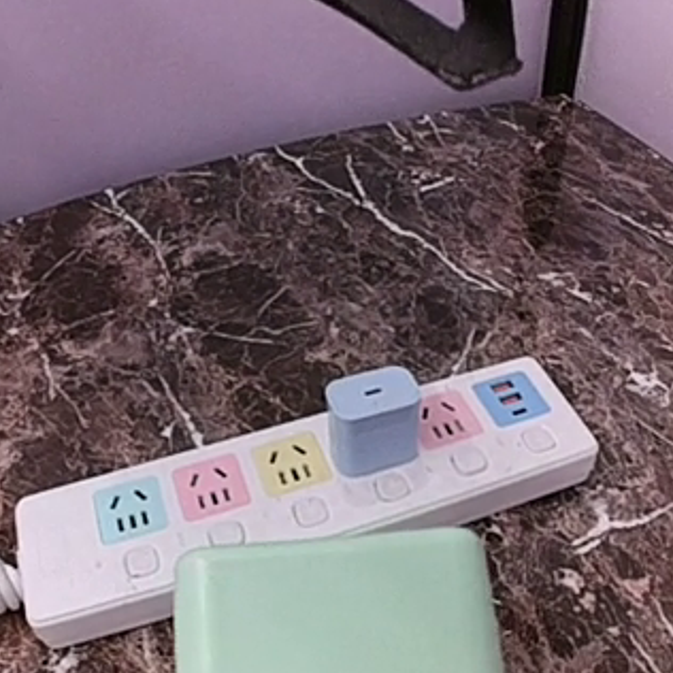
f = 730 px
Operator: In pixel coordinates where y counts downward from the top row, which of the strip or the light-blue plug has the smaller y value?
[A] the strip
[B] the light-blue plug
Robot: [B]
Operator: Would the strip have to move leftward in the picture to reach its centre?
[A] yes
[B] no
Robot: [B]
Operator: Suppose the picture is mirrored top-to-bottom. Is the strip then to the right or left of the light-blue plug?
[A] right
[B] left
Robot: [B]
